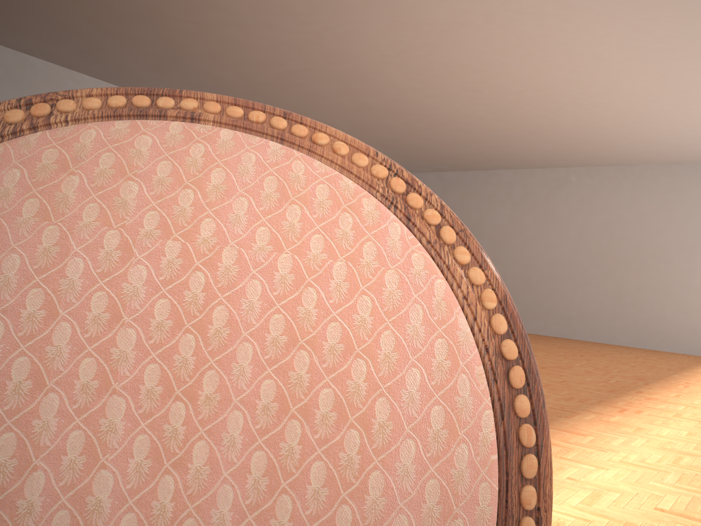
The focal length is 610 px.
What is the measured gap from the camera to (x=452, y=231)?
12.5 inches

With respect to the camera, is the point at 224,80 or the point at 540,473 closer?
the point at 540,473

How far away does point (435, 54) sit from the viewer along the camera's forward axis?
823 centimetres

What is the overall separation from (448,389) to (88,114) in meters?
0.23

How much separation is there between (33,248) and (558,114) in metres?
11.0

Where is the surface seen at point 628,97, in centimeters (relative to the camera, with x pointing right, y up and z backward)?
(420, 261, -918)

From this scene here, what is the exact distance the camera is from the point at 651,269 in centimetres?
1310

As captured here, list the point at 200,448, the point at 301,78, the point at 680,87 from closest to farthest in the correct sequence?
the point at 200,448, the point at 680,87, the point at 301,78

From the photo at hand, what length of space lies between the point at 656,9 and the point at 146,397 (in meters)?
7.52

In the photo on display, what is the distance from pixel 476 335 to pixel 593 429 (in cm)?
421

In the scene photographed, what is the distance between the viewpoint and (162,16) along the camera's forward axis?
7830 millimetres

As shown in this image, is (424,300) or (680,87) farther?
(680,87)

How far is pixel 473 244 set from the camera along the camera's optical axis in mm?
316

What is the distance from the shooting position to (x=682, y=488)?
2903mm

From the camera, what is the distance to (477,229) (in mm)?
15605

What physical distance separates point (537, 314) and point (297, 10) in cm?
979

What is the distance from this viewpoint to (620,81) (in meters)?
8.53

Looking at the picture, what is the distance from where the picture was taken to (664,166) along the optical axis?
1309 centimetres

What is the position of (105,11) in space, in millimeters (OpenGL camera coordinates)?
(-3184, 3351, -7877)

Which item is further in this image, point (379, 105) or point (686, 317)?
point (686, 317)

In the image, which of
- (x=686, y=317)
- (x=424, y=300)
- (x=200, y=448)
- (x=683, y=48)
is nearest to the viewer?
(x=200, y=448)

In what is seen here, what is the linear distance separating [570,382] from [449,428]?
6.59 m

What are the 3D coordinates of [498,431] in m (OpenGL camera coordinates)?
(0.07, -0.08, -0.29)
